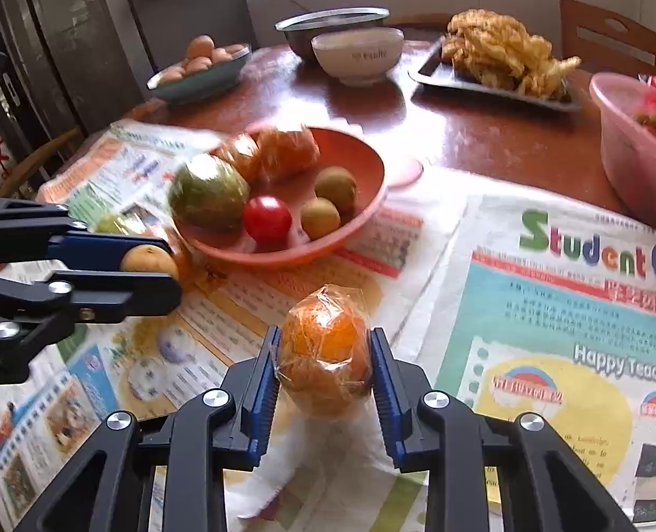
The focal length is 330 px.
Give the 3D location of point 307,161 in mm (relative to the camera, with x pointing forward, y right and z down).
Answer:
(224, -14, -74)

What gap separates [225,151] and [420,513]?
24.2 centimetres

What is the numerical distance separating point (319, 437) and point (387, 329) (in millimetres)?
58

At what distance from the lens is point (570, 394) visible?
0.355 feet

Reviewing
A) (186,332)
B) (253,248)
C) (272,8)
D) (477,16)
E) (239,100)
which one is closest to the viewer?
(186,332)

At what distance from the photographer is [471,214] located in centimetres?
18.4

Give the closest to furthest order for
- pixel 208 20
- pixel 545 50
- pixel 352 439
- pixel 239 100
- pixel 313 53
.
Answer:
pixel 352 439, pixel 545 50, pixel 239 100, pixel 313 53, pixel 208 20

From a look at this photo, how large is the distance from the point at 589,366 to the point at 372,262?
12.9cm

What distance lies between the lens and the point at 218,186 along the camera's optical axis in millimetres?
183

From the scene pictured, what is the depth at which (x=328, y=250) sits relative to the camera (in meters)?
0.160

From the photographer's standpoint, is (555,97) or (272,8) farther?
(272,8)

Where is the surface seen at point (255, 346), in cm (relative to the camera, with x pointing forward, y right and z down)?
(15.3, -3.5, 3.9)

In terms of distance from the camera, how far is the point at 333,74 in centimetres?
34.5

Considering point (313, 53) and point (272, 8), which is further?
point (272, 8)

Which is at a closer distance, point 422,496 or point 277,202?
point 422,496

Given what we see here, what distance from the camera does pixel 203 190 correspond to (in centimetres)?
17.8

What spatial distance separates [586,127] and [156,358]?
0.425 m

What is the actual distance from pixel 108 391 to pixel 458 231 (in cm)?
22.2

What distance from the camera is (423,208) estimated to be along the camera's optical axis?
0.194 metres

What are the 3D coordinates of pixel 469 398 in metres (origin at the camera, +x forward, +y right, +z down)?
(0.121, 0.060, 0.056)

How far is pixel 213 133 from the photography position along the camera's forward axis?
0.314m

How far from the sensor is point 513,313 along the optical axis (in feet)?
0.462

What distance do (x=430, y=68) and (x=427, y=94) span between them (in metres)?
0.082
